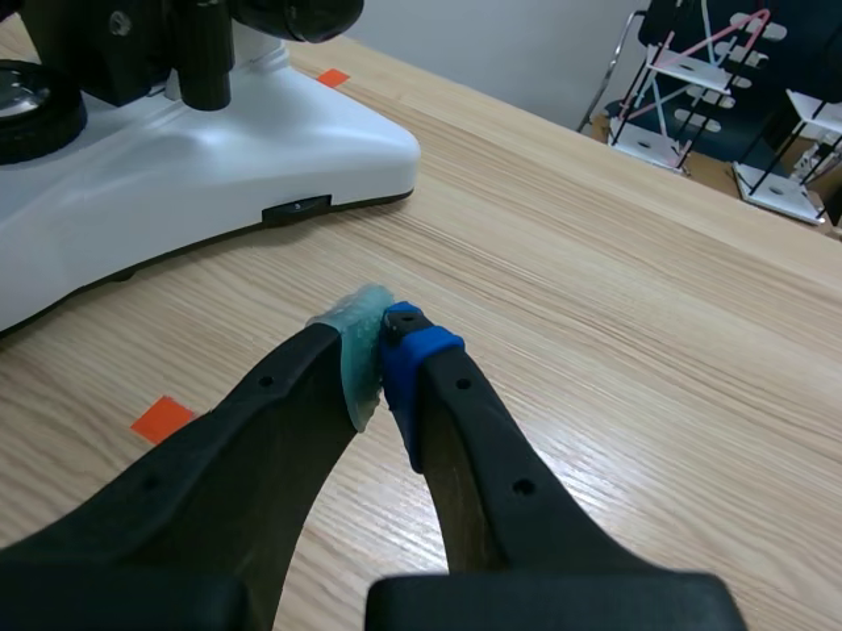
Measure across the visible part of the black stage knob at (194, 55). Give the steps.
True span ≈ 2.5 cm
Endpoints: (173, 55), (233, 55)
Span in pixels = 233 − 173 = 60 px
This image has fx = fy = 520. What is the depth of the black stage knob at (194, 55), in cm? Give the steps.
Depth = focal length × true span / span in pixels = 520 × 2.5 / 60 = 21.7 cm
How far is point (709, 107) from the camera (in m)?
1.052
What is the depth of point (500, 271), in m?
0.325
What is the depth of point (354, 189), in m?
0.314
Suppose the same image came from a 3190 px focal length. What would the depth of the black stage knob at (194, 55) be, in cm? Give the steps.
Depth = focal length × true span / span in pixels = 3190 × 2.5 / 60 = 132.9 cm
